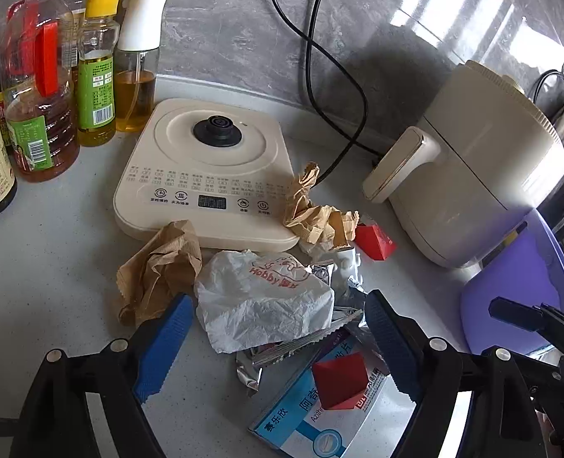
Input: What's the z-distance of the spot at (105, 152) from the camera? Round it.
Output: approximately 23 cm
Input: How far is it from the spot at (110, 308) over to the spot at (458, 53)? Round it.
Output: approximately 56 cm
Input: the depth at the spot at (458, 53)? Round it.
Output: approximately 27 cm
Input: Could you estimate how far the spot at (116, 100) is from the camera? Round it.
Output: approximately 22 cm
Input: Of the two, the spot at (307, 136) and the spot at (208, 125), which is closest to the camera?
Output: the spot at (208, 125)
Input: the spot at (326, 136) further from lens than the spot at (110, 308)
Write 1 for yes and 0 for no.
Output: 1
Input: Estimate the distance that separates the spot at (326, 136) and the spot at (208, 125). Round it.
Output: approximately 20 cm
